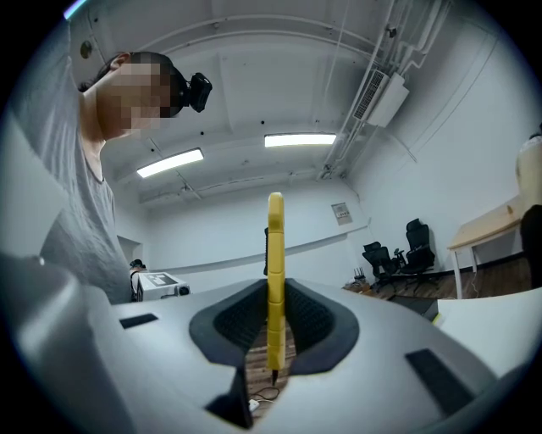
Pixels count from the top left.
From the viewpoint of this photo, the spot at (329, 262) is 8.6 feet away.
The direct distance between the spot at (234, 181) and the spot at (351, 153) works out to 9.6 feet.
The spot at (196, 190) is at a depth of 8.3 feet.
